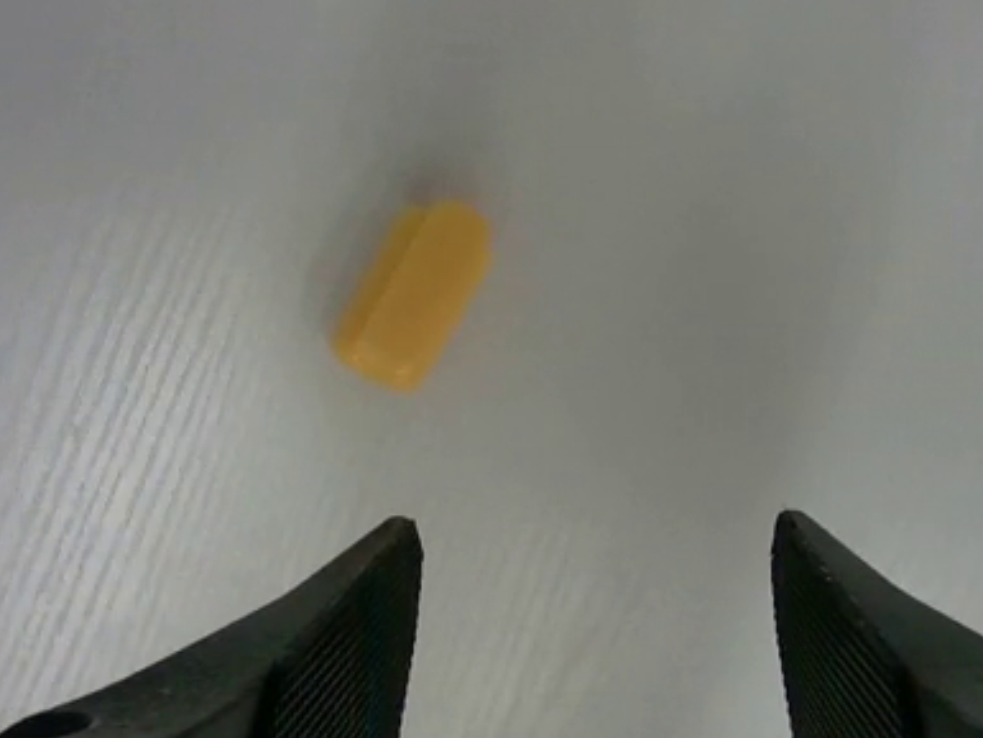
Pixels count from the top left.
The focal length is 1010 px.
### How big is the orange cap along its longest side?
0.046 meters or so.

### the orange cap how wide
Around 0.024 meters, I'd say.

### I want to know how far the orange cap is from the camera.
The orange cap sits about 0.225 meters away.

